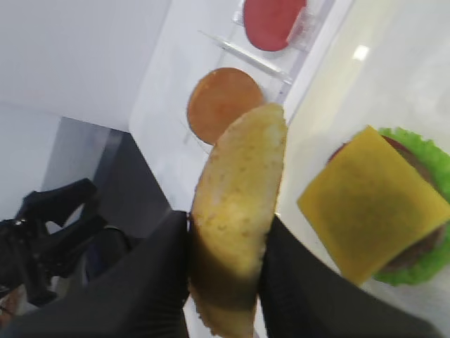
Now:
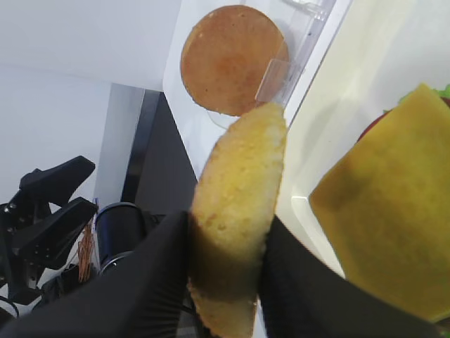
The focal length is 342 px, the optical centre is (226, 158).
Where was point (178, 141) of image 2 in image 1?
[148, 176]
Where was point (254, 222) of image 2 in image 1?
moved
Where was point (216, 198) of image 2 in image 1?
moved
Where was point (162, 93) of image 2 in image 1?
[127, 133]
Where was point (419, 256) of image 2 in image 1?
[374, 227]
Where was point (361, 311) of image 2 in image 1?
on the gripper
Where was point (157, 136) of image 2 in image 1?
[120, 172]
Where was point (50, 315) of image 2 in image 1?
on the gripper
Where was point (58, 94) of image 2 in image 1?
[3, 130]
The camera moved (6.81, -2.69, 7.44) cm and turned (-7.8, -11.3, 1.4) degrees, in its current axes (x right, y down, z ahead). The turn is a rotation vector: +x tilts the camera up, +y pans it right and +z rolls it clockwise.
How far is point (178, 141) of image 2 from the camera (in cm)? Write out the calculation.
Same point in image 1: (148, 176)
Lens distortion: small
Without the rotation = (148, 176) rotated by (7.8, 11.3, -1.4) degrees = (217, 130)
Parallax in x = 217 - 178 = 39 px
Pixels from centre = 217 - 226 = -9 px
Depth = (focal length · move right - pixels from centre · move ahead) / parallax = (342 · 6.81 - (-9) · 7.44) / 39 = (2329.02 - (-66.96)) / 39 = 2395.98 / 39 = 61.4 cm
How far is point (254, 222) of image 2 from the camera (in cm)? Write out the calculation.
Same point in image 1: it moved, so can't triangulate
Depth ≈ 10.3 cm
